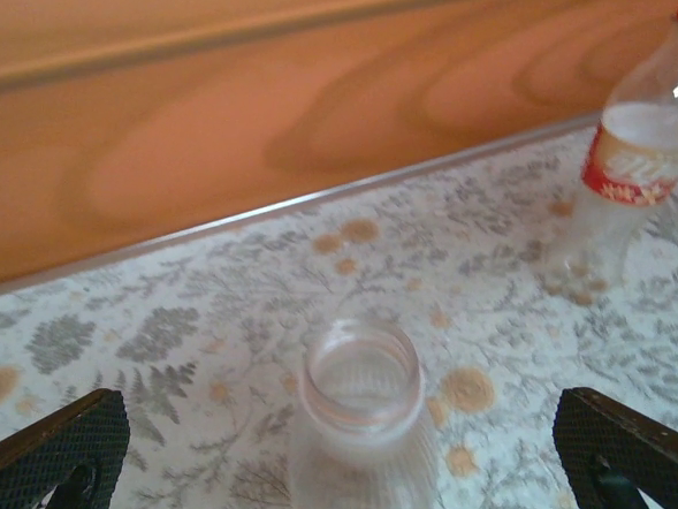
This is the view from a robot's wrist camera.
Question: Which object has the greater depth, point (100, 133) or point (272, 184)?
Answer: Point (272, 184)

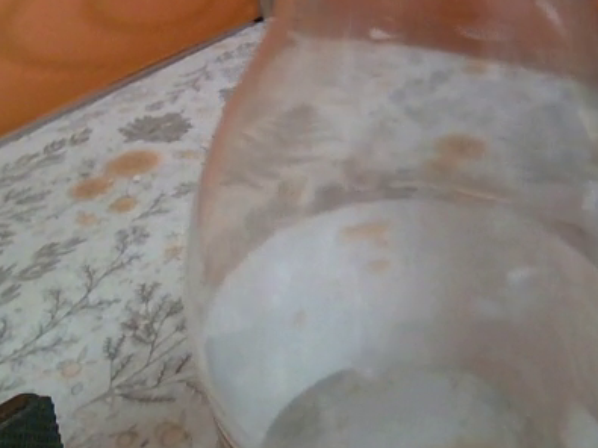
Question: Which object has the greater depth, point (173, 238) or point (77, 167)?
Answer: Point (77, 167)

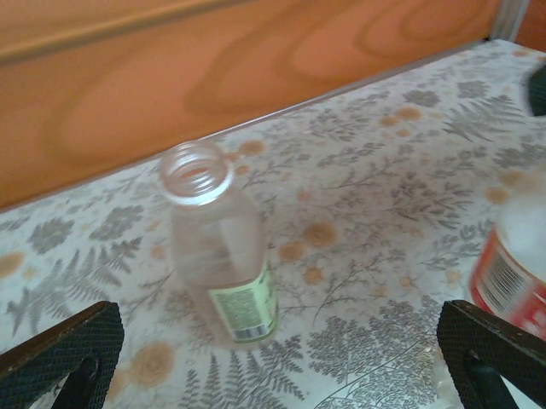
Question: Which object has the greater depth, point (163, 236) or point (252, 34)?
Answer: Point (252, 34)

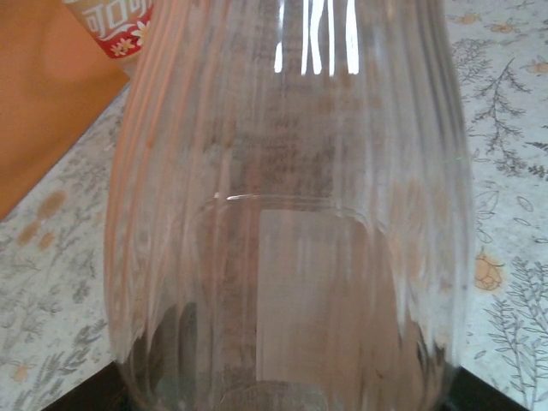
Question: Which object has the greater depth, point (535, 63) or point (80, 122)?
Answer: Point (80, 122)

